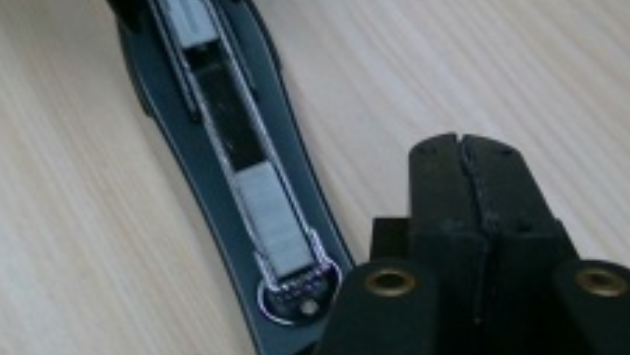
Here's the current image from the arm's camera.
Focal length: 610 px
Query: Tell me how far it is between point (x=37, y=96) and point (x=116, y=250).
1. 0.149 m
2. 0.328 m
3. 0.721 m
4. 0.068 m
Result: 4
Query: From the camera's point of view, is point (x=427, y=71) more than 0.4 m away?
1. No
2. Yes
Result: 1
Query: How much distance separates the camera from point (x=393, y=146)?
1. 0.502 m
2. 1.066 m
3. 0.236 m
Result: 3
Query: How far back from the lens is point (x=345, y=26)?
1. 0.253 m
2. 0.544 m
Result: 1
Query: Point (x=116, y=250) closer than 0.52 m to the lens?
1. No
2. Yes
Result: 2
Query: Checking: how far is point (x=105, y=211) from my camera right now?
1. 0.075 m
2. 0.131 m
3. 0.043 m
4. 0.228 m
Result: 4
